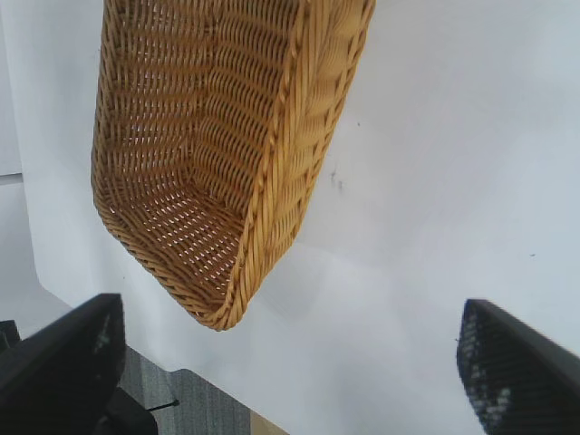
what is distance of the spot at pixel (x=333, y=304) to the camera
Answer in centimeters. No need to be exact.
34 cm.

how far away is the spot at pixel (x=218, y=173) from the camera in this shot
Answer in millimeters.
389 mm.

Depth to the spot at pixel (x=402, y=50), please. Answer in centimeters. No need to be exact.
28 cm.

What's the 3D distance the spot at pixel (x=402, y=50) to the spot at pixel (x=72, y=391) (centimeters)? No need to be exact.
25 cm.

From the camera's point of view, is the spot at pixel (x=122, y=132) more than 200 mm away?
Yep.

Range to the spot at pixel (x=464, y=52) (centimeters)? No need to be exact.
25 cm.

